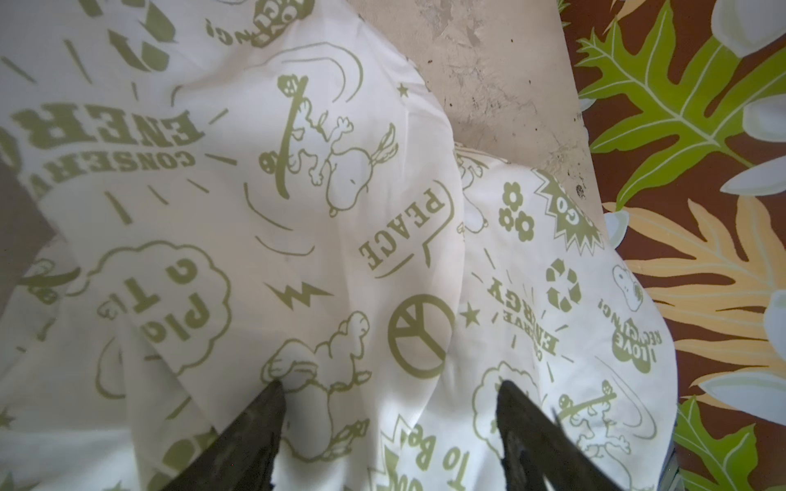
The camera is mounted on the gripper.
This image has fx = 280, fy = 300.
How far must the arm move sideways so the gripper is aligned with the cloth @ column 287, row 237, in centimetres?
4.2 centimetres left

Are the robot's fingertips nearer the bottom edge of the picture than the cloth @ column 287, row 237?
yes

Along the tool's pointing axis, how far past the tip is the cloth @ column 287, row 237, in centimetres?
3.9 centimetres

